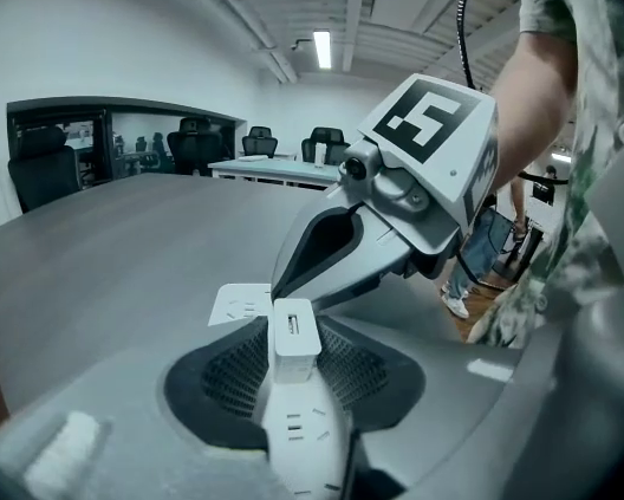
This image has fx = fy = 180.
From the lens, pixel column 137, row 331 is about eleven centimetres away.
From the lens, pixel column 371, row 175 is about thirteen centimetres away.
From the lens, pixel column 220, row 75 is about one hundred fifty-five centimetres away.
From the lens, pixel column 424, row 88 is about ten centimetres away.
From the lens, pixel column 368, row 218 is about thirteen centimetres away.
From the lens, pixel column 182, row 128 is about one hundred five centimetres away.
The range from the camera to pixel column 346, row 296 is thirteen centimetres.
